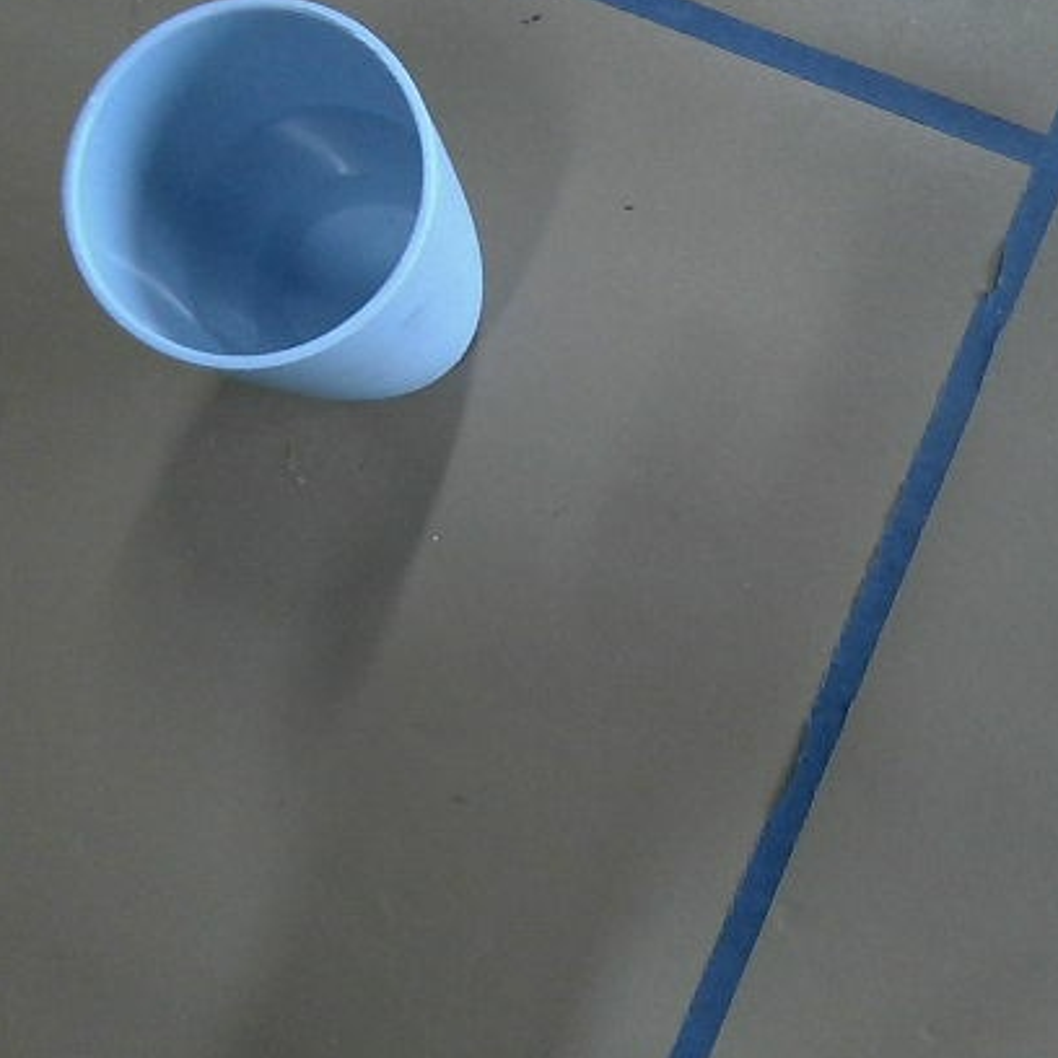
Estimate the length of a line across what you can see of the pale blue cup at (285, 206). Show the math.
Real size ≈ 7.8 cm
Edges: (93, 292), (439, 138)
Apparent size = √((439 − 93)² + (292 − 138)²) = 379 px
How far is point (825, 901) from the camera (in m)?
0.330
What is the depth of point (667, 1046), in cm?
32.8
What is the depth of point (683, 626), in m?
0.338
